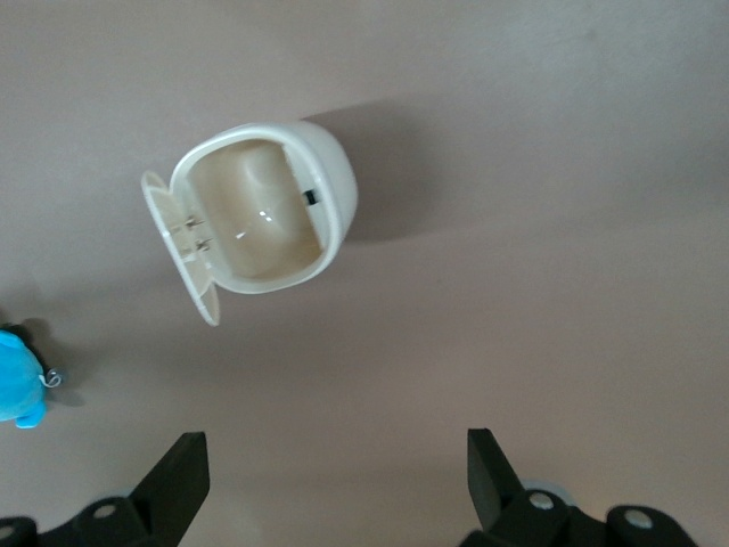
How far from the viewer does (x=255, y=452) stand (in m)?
0.635

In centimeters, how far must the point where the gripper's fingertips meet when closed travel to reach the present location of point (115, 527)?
7.9

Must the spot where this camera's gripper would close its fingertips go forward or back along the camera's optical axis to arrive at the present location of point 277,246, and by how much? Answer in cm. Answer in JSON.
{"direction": "forward", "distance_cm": 28.6}

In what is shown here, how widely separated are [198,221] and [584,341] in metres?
0.421

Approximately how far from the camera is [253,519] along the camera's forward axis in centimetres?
69.4

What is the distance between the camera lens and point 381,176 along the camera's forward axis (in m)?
0.454

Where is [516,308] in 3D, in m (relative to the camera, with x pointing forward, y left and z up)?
(0.488, -0.164, -0.038)

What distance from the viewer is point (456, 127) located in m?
0.425

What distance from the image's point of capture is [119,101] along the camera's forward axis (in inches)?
18.32

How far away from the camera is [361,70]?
1.369 feet

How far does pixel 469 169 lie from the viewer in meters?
0.438

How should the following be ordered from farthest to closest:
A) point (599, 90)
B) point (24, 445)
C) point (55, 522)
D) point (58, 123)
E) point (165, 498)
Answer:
point (55, 522), point (24, 445), point (58, 123), point (599, 90), point (165, 498)

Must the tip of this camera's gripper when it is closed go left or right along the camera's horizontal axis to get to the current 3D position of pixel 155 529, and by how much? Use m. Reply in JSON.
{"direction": "left", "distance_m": 0.042}

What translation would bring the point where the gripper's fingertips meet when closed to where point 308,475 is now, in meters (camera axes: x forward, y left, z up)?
(0.483, 0.080, -0.241)

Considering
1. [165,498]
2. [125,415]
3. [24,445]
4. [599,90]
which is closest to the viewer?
[165,498]

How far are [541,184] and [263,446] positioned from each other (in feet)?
1.654

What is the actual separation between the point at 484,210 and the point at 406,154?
0.099m

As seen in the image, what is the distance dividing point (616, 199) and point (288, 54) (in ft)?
1.149

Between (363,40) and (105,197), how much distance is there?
34.8 cm

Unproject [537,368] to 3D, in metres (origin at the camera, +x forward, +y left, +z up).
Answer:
(0.514, -0.197, -0.111)

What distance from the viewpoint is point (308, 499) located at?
657 millimetres

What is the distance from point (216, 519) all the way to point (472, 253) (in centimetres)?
60.1

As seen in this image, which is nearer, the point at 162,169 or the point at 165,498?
the point at 165,498

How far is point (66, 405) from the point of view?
65.7 cm

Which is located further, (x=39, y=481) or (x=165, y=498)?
(x=39, y=481)

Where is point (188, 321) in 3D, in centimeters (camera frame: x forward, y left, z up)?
(56.3, 23.3, -6.1)
